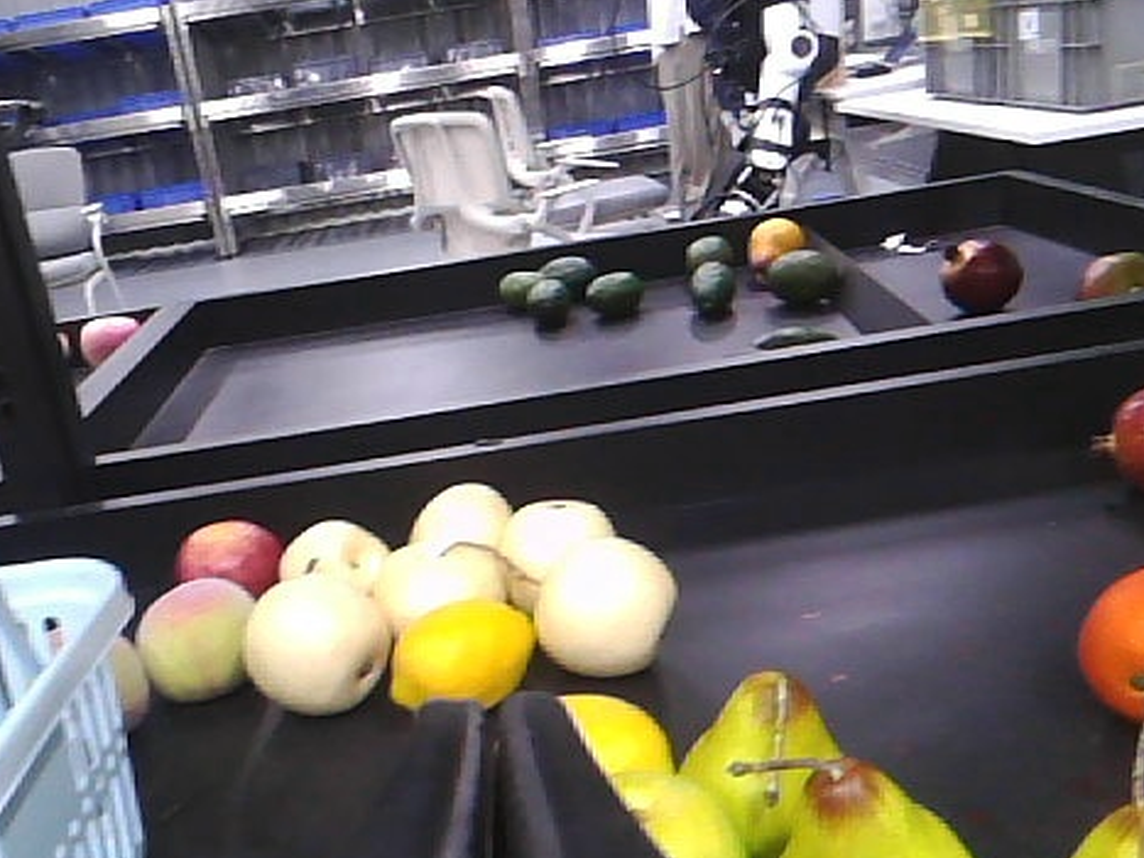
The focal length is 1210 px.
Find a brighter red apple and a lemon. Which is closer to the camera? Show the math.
Brighter red apple: pixel (981, 275), depth ~ 126.8 cm
Lemon: pixel (469, 645), depth ~ 68.3 cm
Depths: 68.3 < 126.8
Answer: lemon
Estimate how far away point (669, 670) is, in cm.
72.0
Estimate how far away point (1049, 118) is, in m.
2.217
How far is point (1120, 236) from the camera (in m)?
1.395
